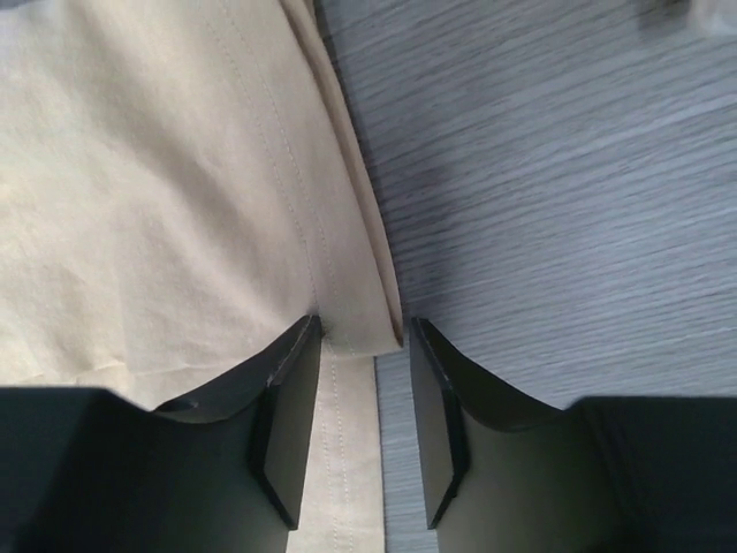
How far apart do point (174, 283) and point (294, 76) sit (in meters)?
0.079

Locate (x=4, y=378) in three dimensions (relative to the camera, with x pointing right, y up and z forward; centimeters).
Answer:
(-15.7, -4.4, 19.1)

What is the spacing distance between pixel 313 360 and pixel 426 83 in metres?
0.086

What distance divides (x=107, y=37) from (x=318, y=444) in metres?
0.153

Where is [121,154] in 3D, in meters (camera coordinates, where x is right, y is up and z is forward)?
(-0.075, 0.036, 0.135)

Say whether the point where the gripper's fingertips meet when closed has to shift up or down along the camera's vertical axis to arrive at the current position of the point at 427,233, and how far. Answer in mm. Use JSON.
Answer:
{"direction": "up", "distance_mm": 31}

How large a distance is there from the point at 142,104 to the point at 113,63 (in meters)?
0.013

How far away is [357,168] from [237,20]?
0.052m

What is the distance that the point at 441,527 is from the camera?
8.9cm

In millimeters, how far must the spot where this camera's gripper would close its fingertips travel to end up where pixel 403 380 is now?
26

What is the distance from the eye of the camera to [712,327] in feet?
0.440

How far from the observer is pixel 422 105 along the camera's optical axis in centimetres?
12.8

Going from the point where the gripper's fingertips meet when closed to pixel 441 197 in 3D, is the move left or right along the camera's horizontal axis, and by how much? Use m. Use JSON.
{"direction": "right", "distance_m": 0.024}

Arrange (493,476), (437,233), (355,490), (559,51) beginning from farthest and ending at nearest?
(355,490)
(437,233)
(559,51)
(493,476)

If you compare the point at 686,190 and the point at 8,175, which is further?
the point at 8,175

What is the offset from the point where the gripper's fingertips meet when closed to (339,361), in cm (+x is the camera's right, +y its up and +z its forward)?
(-0.8, -1.2, 1.0)

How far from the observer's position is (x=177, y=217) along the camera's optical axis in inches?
5.58

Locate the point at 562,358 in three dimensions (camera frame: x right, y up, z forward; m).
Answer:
(0.063, -0.027, 0.146)

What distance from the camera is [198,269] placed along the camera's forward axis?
0.490 feet

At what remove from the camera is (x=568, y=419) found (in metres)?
0.040

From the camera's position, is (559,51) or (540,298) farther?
(540,298)

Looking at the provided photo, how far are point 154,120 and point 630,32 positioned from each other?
13.3cm

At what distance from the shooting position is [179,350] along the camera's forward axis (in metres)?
0.161

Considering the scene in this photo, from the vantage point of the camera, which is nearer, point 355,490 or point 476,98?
point 476,98

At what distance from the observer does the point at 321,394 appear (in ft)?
0.550

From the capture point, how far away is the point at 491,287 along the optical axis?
142mm

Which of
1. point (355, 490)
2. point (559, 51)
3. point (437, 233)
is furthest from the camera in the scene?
point (355, 490)
